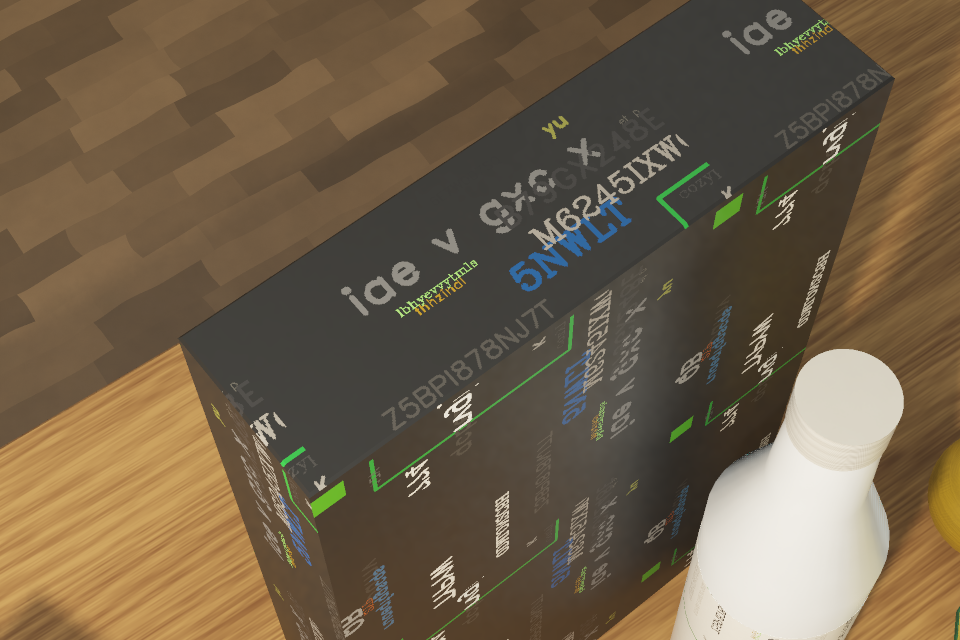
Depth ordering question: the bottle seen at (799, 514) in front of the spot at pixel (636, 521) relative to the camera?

yes

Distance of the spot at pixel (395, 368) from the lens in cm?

38

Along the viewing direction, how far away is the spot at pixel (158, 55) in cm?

158

